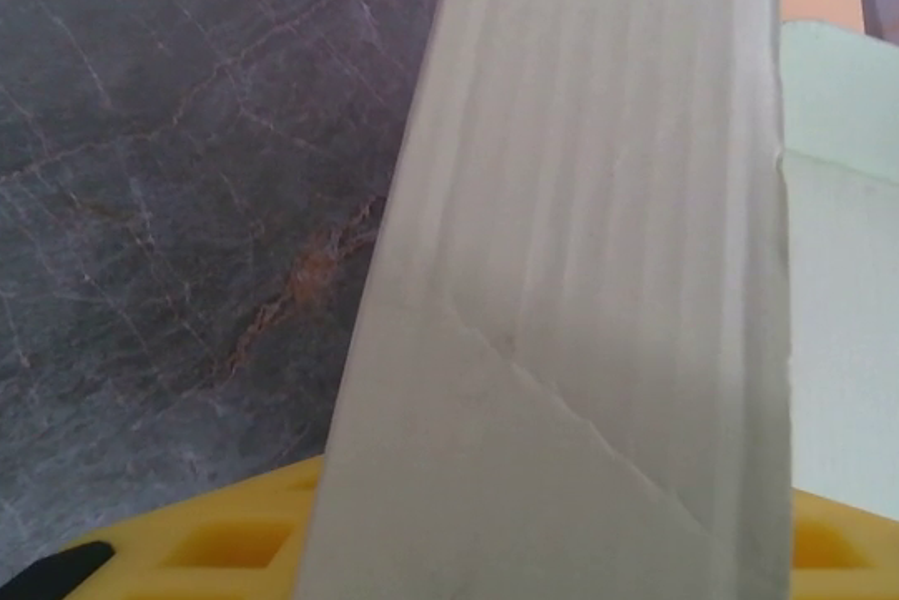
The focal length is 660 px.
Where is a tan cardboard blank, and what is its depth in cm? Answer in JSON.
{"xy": [560, 449], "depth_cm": 5.9}
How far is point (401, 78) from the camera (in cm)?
20.2
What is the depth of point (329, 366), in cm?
16.9
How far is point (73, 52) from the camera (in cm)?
14.2
